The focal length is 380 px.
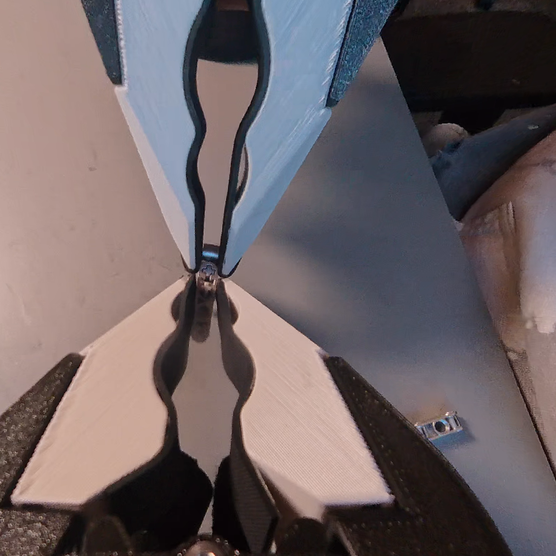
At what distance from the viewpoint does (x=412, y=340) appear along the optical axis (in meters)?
0.198

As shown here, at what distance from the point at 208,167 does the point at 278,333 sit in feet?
0.460

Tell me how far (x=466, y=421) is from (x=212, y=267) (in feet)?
0.448

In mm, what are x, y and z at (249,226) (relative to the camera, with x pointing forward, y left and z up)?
(137, 11, 17)

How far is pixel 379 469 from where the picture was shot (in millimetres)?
70

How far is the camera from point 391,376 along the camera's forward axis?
188 mm

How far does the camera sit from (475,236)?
0.245m

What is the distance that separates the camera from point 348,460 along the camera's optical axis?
0.070 meters

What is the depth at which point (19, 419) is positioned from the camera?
2.65 inches

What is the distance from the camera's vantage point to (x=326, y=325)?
0.629 feet

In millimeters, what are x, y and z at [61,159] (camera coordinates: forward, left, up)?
(197, 117, 63)

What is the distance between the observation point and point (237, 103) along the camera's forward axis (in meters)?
0.241

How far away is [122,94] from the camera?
11.3 cm

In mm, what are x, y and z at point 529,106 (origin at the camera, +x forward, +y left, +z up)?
(387, -205, 140)
